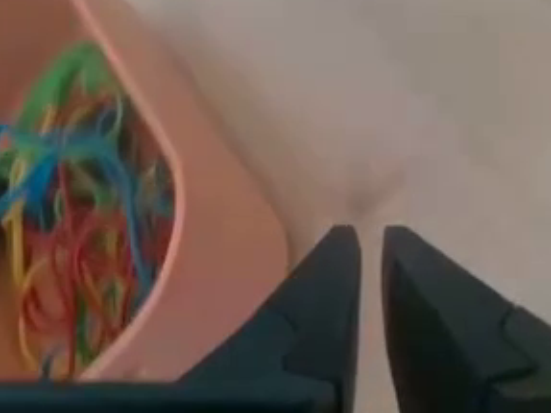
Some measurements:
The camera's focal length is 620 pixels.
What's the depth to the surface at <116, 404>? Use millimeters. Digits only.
34
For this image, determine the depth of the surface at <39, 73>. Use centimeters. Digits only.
30.8
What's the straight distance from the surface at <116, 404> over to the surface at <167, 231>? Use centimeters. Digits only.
19.8
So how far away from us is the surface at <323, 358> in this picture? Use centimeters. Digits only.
6.5
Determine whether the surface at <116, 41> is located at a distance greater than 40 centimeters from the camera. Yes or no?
no
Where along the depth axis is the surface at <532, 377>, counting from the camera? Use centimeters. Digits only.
6.1
